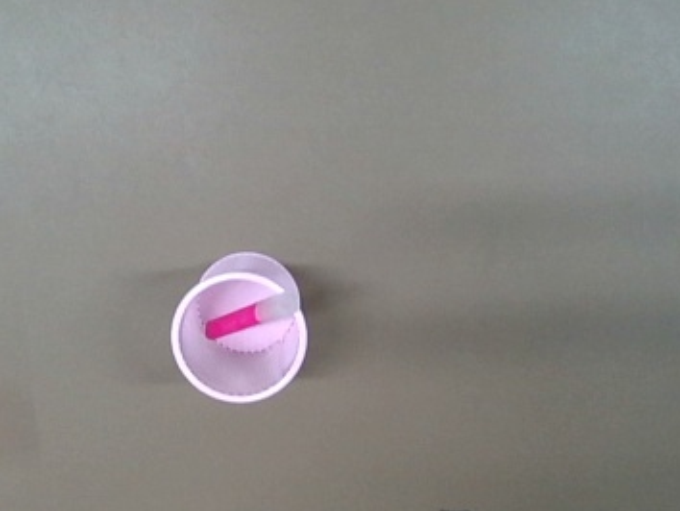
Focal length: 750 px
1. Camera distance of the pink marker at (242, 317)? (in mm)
around 544 mm
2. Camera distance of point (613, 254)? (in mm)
around 600 mm
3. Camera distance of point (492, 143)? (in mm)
around 581 mm
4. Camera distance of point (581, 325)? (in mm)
around 608 mm
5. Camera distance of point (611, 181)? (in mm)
around 591 mm
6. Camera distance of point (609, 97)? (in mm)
around 581 mm
